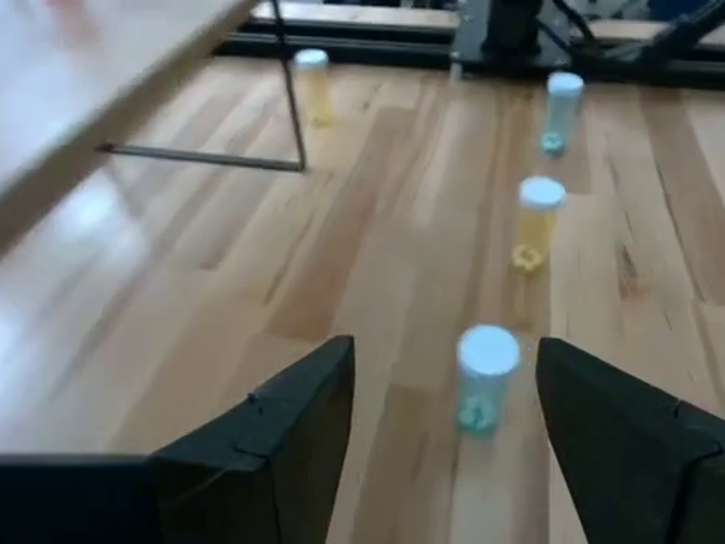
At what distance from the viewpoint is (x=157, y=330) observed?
1.042 ft

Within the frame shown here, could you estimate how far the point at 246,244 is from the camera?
36.6 centimetres

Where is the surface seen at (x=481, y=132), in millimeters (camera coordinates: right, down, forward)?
(111, -130, 448)

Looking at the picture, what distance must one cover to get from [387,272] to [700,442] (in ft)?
0.909

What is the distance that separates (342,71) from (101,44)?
0.333 m

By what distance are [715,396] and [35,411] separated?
1.227ft

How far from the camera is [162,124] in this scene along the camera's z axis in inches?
19.55

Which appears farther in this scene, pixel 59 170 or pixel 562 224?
pixel 562 224

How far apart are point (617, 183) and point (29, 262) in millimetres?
448

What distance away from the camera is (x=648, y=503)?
6.4 centimetres

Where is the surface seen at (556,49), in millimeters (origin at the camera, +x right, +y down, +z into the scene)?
(207, -237, 502)

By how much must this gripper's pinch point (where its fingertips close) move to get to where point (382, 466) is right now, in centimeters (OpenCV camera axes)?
(-1.0, 7.8, 13.8)

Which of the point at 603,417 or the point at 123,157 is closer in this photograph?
the point at 603,417

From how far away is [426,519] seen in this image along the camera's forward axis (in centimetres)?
22.6

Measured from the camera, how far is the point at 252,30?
0.615 meters

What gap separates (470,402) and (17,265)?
1.090 ft

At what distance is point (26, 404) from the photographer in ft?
0.949

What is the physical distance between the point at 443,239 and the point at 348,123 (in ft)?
0.614

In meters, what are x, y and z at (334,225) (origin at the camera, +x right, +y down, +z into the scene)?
(-0.020, -0.035, 0.372)

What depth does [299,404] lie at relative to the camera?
0.073 metres

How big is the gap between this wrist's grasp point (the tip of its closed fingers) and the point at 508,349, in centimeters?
11.0

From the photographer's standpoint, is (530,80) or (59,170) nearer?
(59,170)

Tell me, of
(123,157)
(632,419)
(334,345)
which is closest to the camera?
(632,419)

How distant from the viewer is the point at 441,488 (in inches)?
9.24

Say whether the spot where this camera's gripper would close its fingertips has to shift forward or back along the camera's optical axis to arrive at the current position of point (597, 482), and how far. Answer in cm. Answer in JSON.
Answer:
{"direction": "back", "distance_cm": 3.0}

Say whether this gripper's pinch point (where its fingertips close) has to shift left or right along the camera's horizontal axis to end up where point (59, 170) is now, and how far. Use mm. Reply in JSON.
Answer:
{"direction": "left", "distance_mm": 133}

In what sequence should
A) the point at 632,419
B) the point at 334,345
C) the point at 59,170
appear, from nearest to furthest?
the point at 632,419 → the point at 334,345 → the point at 59,170
